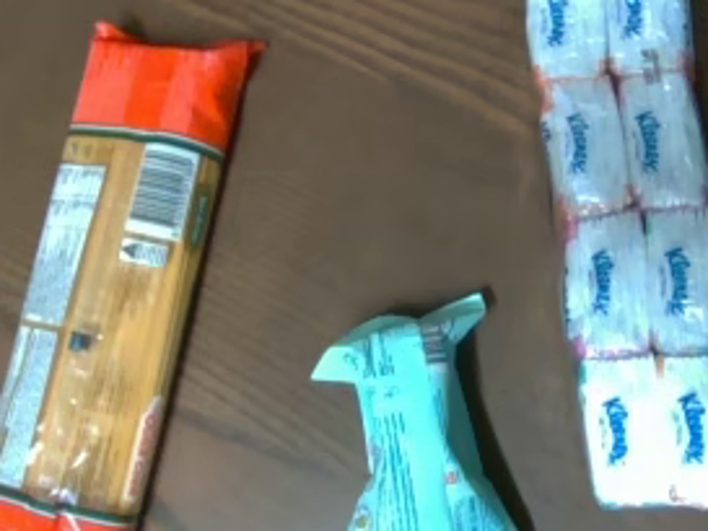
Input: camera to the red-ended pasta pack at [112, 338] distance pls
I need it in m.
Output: Approximately 0.394 meters.
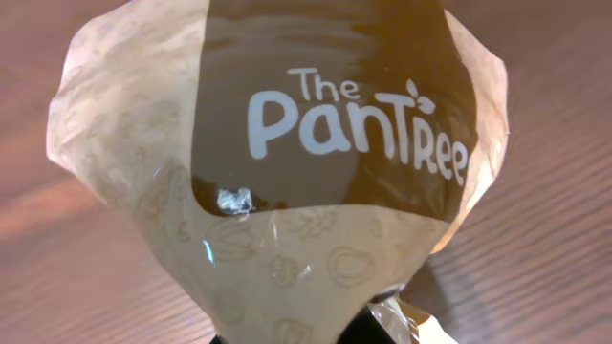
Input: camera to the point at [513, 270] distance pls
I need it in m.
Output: Approximately 0.141 meters.
